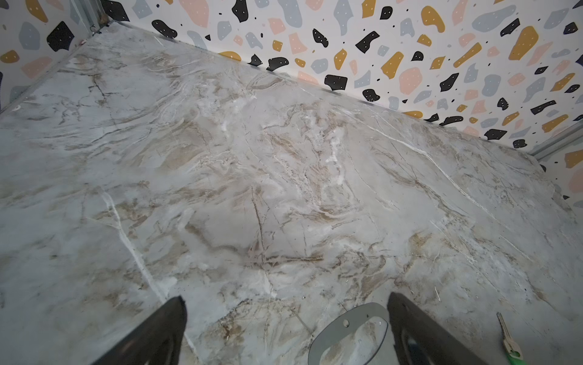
- Which one is less deep in the scene, the point at [284, 341] or the point at [129, 174]?
- Going with the point at [284, 341].
- Give the depth of the point at [507, 26] relative to the camera. (in cm)
- The depth is 40.2 cm.
- What's the camera-distance offset of the point at [414, 241] beyond the point at [431, 305], in cm?
- The point at [414, 241] is farther by 4.7 cm.
- I'd like the distance from the camera to the point at [253, 150]. (in cm)
- The depth is 34.0 cm.
